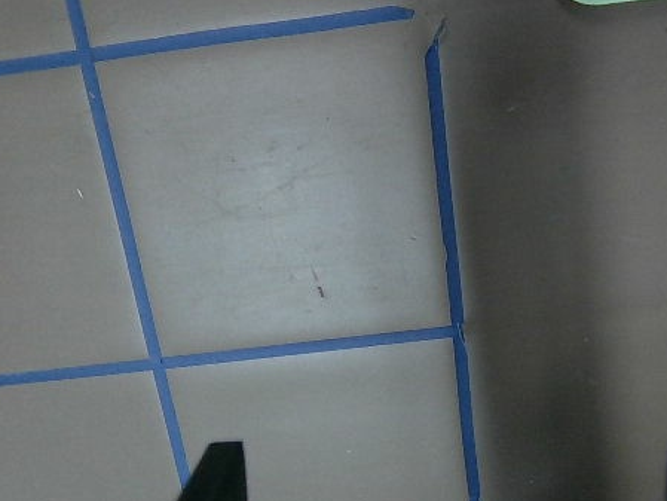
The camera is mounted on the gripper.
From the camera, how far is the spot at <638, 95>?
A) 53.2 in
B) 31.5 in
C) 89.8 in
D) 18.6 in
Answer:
D) 18.6 in
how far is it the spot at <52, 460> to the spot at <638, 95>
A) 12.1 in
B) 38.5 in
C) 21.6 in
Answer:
C) 21.6 in
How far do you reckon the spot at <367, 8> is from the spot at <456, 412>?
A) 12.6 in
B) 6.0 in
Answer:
A) 12.6 in
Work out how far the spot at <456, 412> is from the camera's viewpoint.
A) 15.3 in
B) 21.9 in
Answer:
B) 21.9 in
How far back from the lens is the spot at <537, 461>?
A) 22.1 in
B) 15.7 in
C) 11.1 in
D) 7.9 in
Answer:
A) 22.1 in
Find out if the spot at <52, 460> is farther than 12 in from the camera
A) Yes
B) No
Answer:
A) Yes
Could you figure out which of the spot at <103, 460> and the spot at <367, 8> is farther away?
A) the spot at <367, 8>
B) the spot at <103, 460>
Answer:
B) the spot at <103, 460>
